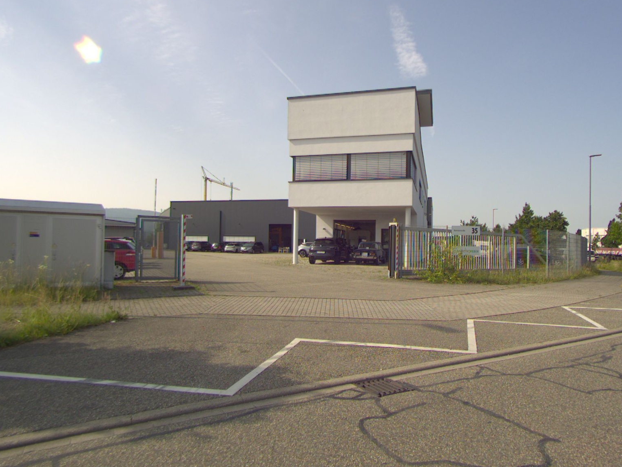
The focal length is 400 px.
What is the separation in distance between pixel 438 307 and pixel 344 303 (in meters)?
2.15

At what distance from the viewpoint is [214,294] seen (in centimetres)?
1044

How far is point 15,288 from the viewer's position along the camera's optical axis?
9631 mm

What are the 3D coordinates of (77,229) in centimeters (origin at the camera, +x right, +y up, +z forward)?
(-603, 11, 1065)

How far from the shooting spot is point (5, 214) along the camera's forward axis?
32.7 ft

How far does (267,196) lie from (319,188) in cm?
4271

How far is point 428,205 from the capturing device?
2314 inches

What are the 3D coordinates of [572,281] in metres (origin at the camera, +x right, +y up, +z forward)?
(10.11, -1.77, 15.13)

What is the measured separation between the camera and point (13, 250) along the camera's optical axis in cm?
1004

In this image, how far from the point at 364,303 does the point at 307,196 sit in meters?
15.8

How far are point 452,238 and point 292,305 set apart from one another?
1101 cm

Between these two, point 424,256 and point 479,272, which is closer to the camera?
point 479,272

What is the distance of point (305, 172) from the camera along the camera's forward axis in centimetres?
2486

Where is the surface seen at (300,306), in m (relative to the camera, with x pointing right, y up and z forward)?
(-0.22, -1.54, 8.88)

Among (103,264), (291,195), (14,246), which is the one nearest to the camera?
(14,246)

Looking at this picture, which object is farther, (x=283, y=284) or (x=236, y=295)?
(x=283, y=284)

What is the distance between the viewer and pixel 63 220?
10.5 m

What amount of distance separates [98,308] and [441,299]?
303 inches

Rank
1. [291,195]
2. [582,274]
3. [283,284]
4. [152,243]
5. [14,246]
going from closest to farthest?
[14,246] → [283,284] → [152,243] → [582,274] → [291,195]

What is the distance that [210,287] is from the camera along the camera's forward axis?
39.1ft

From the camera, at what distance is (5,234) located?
32.7 feet

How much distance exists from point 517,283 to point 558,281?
2385 mm

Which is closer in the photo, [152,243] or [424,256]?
[152,243]
